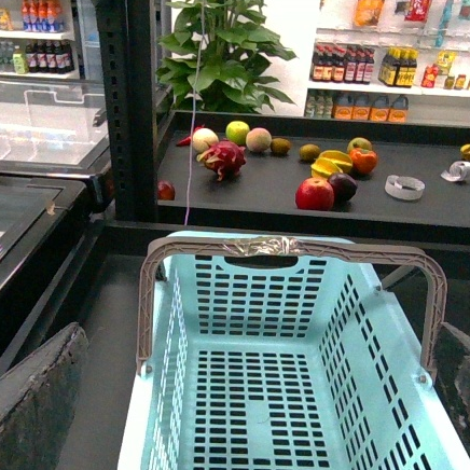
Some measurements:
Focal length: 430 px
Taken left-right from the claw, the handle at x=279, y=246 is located 5.0 cm to the right.
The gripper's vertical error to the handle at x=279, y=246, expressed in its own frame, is 12.1 cm down.
